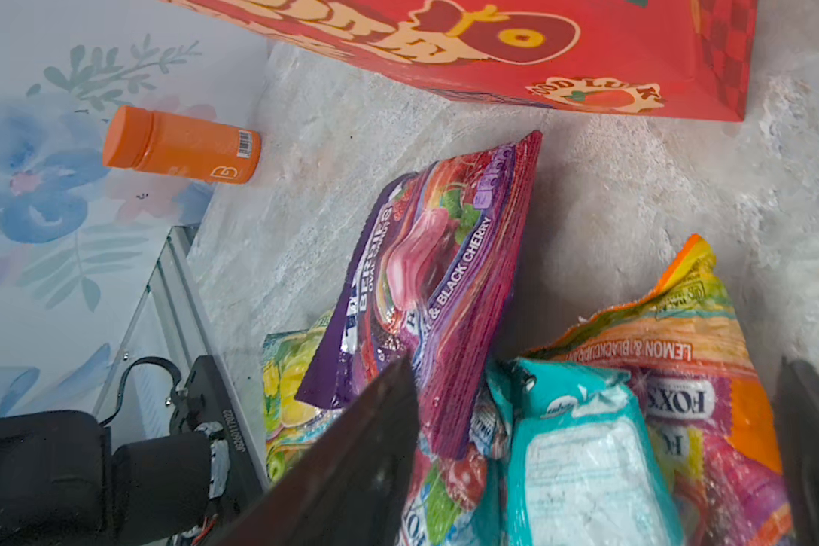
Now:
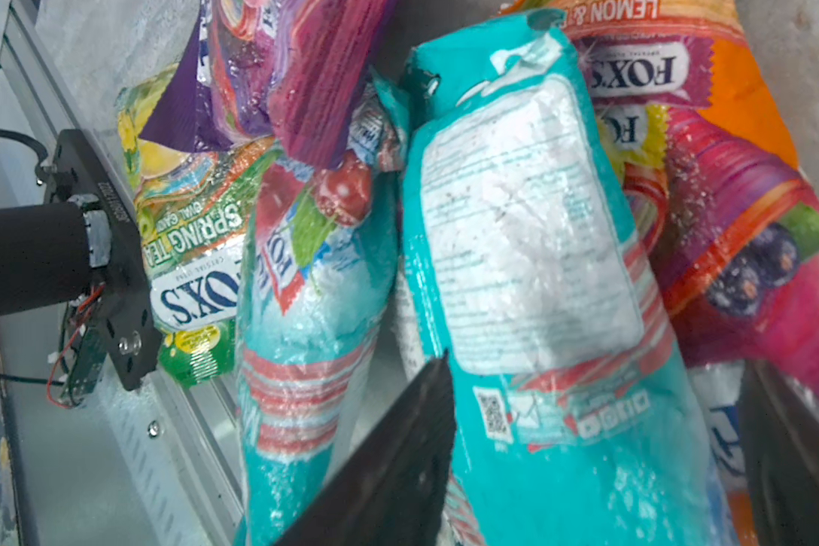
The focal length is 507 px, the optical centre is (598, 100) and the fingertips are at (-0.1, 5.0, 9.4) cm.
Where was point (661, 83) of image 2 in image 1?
[696, 412]
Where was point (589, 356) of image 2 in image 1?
out of view
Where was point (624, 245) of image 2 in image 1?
out of view
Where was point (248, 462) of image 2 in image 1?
out of view
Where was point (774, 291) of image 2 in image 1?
out of view
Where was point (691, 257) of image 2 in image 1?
out of view
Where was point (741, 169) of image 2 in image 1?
[758, 486]
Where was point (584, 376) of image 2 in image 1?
out of view
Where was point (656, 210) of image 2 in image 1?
[699, 515]
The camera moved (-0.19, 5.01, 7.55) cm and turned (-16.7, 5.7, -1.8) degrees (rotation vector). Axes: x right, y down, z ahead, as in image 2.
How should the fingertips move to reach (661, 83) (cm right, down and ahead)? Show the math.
Same point in image 1: (696, 412)
Lens distortion: small, but non-square pixels can throw off triangulation
Depth by eye: about 12.1 cm
Right of the camera = (x - centre x) * depth / focal length = (661 - 598) * 12.1 / 507 = 1.5 cm
Down from the camera = (y - centre y) * depth / focal length = (83 - 100) * 12.1 / 507 = -0.4 cm
Offset = (right, down, depth) - fingertips = (1.5, -0.4, 12.1) - (-0.1, 5.0, 9.4) = (1.6, -5.4, 2.7) cm
Is that point where the fingertips would close? no
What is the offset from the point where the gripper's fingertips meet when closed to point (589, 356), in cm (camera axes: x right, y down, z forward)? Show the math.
Same point in image 1: out of view, so can't triangulate
Depth by eye: about 10.9 cm
Right of the camera: about -0.2 cm
Down from the camera: about 5.2 cm
Offset = (right, down, depth) - fingertips = (-0.2, 5.2, 10.9) - (-0.1, 5.0, 9.4) = (-0.1, 0.2, 1.5) cm
Is that point where the fingertips would close? maybe
